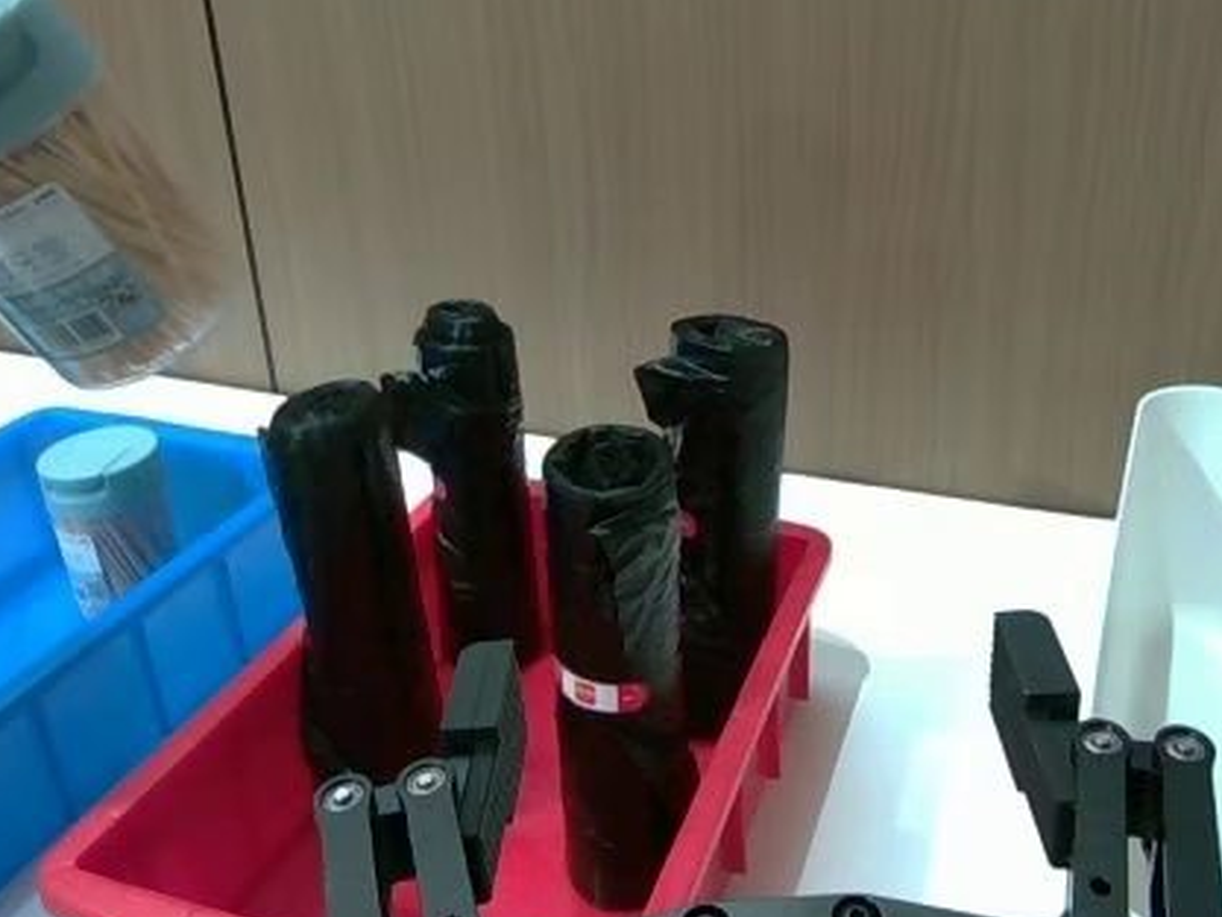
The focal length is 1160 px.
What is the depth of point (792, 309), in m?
0.632
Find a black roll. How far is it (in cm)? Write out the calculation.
Location: (628, 769)
Edge pixels: (557, 670), (679, 662)
Span in pixels = sqrt((679 - 557)^2 + (670 - 662)^2) = 122 px
Physical span: about 3.8 cm
Distance from the camera = focal length * physical span / span in pixels = 1160 * 3.8 / 122 = 36.1 cm
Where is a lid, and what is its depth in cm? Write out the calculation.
Location: (101, 461)
Edge pixels: (36, 462), (156, 462)
Span in pixels = 156 - 36 = 120 px
Physical span: about 5.1 cm
Distance from the camera = focal length * physical span / span in pixels = 1160 * 5.1 / 120 = 49.3 cm
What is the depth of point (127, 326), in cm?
25.2
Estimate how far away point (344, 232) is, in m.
0.707
